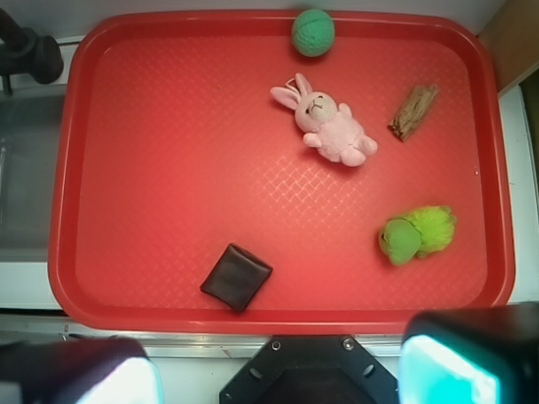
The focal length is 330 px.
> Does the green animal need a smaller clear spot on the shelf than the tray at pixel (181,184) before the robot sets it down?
yes
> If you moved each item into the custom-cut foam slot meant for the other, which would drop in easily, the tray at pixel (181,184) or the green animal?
the green animal
